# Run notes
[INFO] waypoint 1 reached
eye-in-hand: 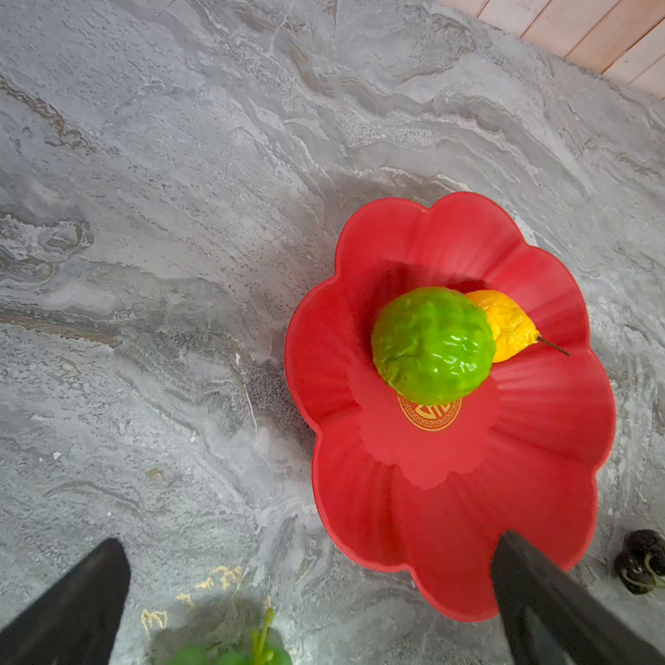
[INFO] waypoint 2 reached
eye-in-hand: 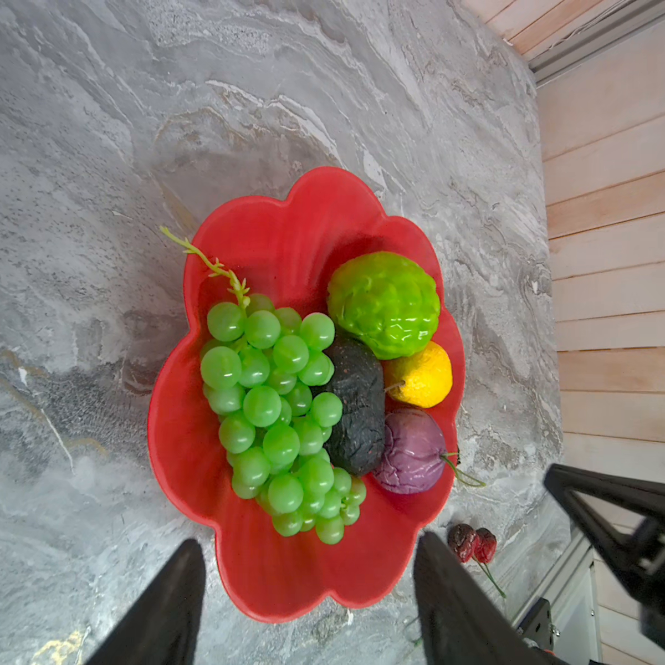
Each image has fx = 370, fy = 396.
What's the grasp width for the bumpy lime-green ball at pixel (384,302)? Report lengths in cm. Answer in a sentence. To fit around the bumpy lime-green ball at pixel (384,302), the fingers should spread 7.5 cm.
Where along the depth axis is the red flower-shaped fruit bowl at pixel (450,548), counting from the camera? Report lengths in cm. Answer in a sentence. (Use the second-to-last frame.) Seen from the camera, the red flower-shaped fruit bowl at pixel (450,548) lies at a depth of 24.6 cm.
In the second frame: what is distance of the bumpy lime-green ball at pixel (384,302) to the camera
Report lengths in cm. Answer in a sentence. Relative to the camera, the bumpy lime-green ball at pixel (384,302) sits at a depth of 23.4 cm.
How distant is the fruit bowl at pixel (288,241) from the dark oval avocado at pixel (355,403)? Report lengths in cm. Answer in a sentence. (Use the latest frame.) The segment joining the dark oval avocado at pixel (355,403) and the fruit bowl at pixel (288,241) has a length of 10.3 cm.
